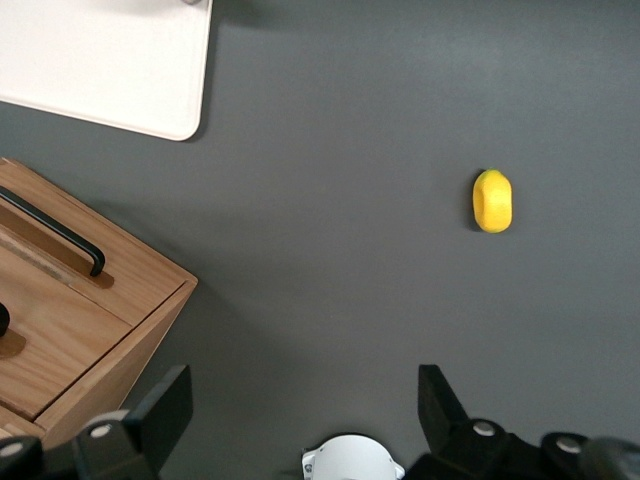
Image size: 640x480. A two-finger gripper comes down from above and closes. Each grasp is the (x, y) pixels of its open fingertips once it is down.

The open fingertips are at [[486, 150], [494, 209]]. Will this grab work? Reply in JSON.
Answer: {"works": false, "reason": "finger_hits_object"}

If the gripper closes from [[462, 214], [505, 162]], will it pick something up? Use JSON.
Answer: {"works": false, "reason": "slips"}

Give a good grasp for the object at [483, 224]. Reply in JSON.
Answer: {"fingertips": [[463, 204], [515, 197]]}

